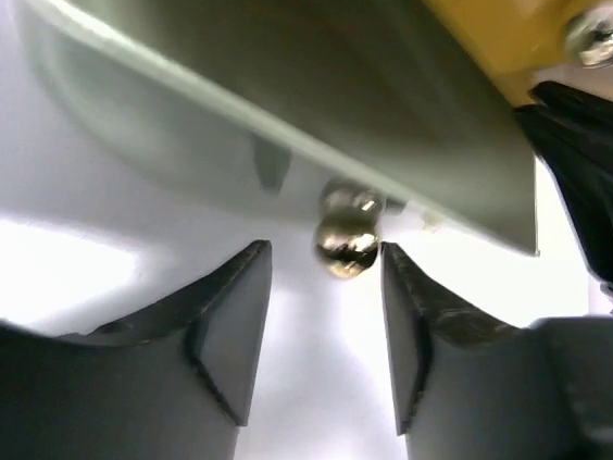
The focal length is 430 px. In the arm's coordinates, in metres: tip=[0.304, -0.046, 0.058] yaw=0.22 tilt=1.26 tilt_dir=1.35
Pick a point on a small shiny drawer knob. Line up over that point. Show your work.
Small shiny drawer knob: pixel (612, 30)
Where the gripper would land: (324, 251)
Gap right in the image ≈ 0.006 m
Gap up in the image ≈ 0.055 m
Image right, in the arm's axes = (cos(yaw), sin(yaw)) = (cos(0.22), sin(0.22)) = (0.976, 0.218)
Image up, in the arm's axes = (-sin(yaw), cos(yaw)) = (-0.218, 0.976)
Move = gap right × image right + gap up × image up = 0.006 × (0.976, 0.218) + 0.055 × (-0.218, 0.976) = (-0.006, 0.055) m
Target = tip + move = (0.304, -0.046) + (-0.006, 0.055) = (0.298, 0.009) m
Distance to move = √((-0.006)² + 0.055²) = 0.055 m
Lined up already (within 0.02 m)? 0.055 ≥ 0.02, so no
